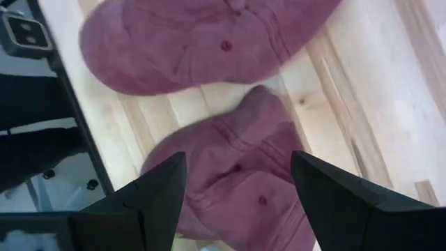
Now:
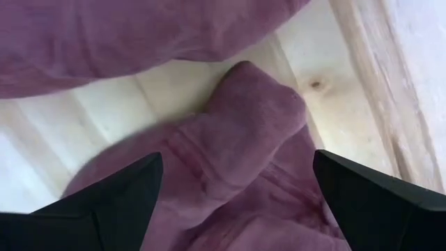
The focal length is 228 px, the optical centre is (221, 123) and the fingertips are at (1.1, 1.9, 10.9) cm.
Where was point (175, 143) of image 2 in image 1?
[217, 125]
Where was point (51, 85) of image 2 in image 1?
[159, 90]
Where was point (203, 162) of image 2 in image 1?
[230, 131]
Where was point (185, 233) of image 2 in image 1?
[216, 175]
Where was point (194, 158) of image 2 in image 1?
[227, 130]
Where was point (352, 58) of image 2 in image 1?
[324, 89]
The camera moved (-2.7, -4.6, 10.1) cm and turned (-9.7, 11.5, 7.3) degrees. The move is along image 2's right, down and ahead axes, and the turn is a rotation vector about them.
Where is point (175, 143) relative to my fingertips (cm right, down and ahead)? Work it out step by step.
Match in image 1: (217, 125)
Lens distortion: small
With the camera's turn undone = (217, 125) rotated by (9.7, -11.5, -7.3) degrees = (168, 89)
Shift in y = 89 - 143 = -54 px
Pixels from centre = 89 - 123 = -34 px
Depth = (focal length * move down - pixels from centre * move ahead) / shift = (228 * (-4.6) - (-34) * 10.1) / (-54) = (-1048.8 - (-343.4)) / (-54) = -705.4 / (-54) = 13.1 cm
Right of the camera = (x - centre x) * depth / focal length = (175 - 221) * 13.1 / 228 = -2.6 cm
Down from the camera = (y - centre y) * depth / focal length = (143 - 123) * 13.1 / 228 = 1.1 cm
Offset = (right, down, depth) - fingertips = (-2.6, 1.1, 13.1) - (1.1, 1.9, 10.9) = (-3.7, -0.8, 2.2) cm
Between the fingers? no
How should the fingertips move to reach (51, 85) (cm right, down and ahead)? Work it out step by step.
Match in image 1: (159, 90)
Lens distortion: small
With the camera's turn undone = (159, 90) rotated by (9.7, -11.5, -7.3) degrees = (96, 57)
Shift in x = 96 - 51 = 45 px
Pixels from centre = 96 - 221 = -125 px
Depth = (focal length * move right - pixels from centre * move ahead) / shift = (228 * (-2.7) - (-125) * 10.1) / 45 = (-615.6 - (-1262.5)) / 45 = 646.9 / 45 = 14.4 cm
Right of the camera ~ -11.0 cm
Down from the camera ~ -2.5 cm
Offset = (right, down, depth) - fingertips = (-11.0, -2.5, 14.4) - (1.1, 1.9, 10.9) = (-12.1, -4.4, 3.5) cm
Between the fingers? no
